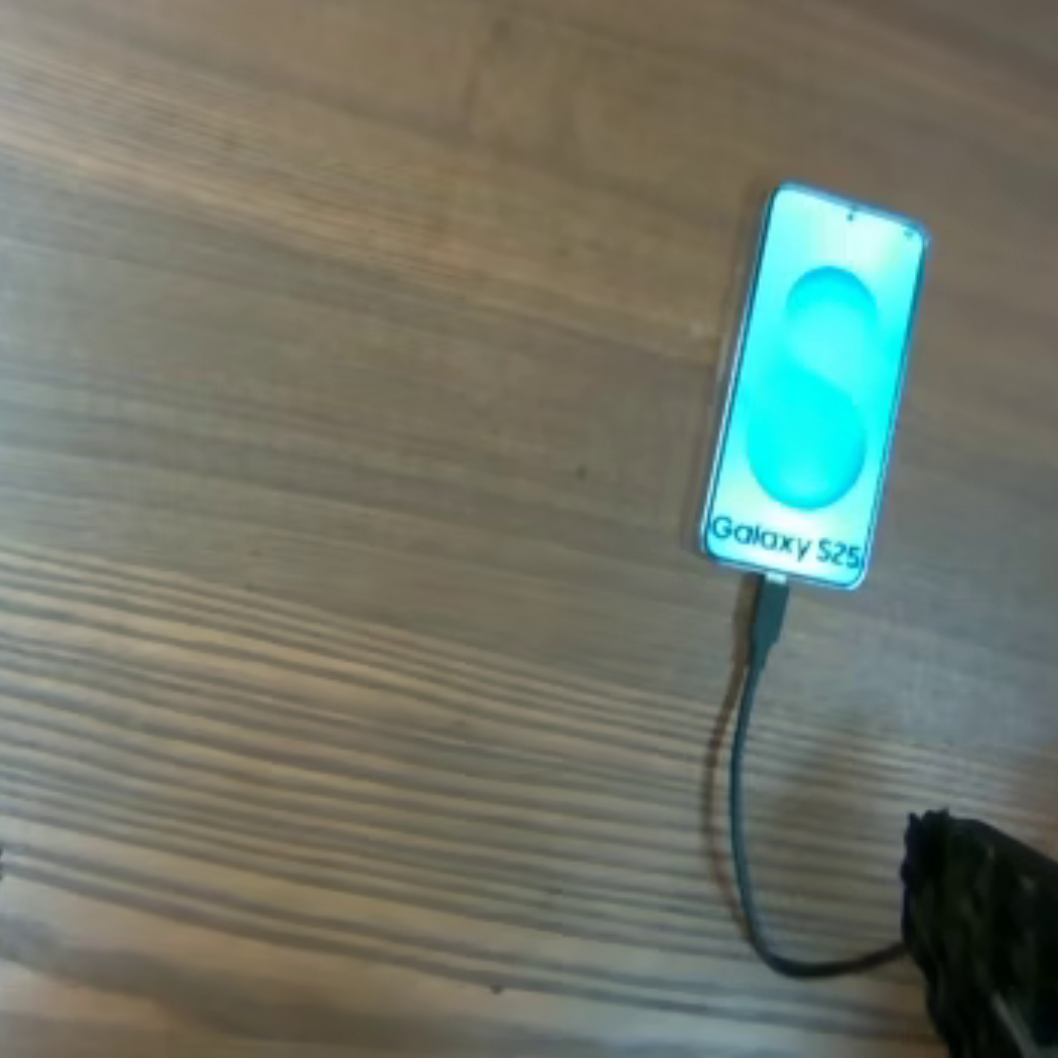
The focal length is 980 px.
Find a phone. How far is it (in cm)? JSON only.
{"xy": [817, 361], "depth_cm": 37.6}
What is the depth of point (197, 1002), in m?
0.334
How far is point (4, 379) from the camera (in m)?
0.318
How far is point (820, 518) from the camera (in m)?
0.377
